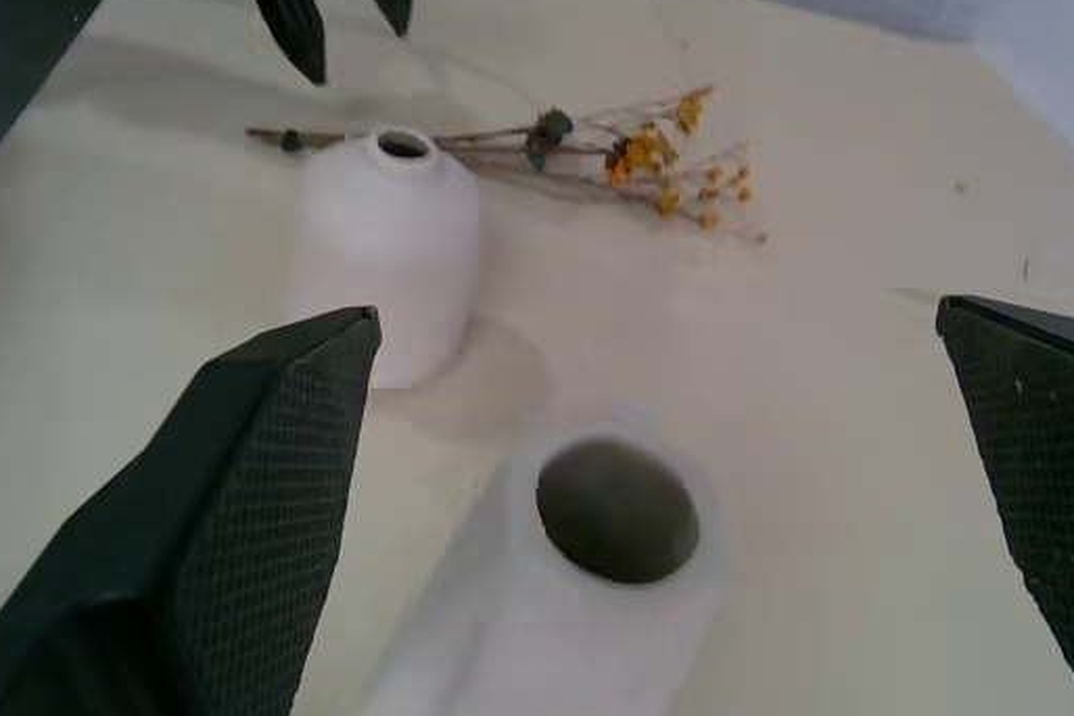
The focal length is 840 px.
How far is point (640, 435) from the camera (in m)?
0.163
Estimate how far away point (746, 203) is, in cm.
51.0
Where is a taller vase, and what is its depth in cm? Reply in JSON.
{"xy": [573, 591], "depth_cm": 13.3}
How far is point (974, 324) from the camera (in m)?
0.097
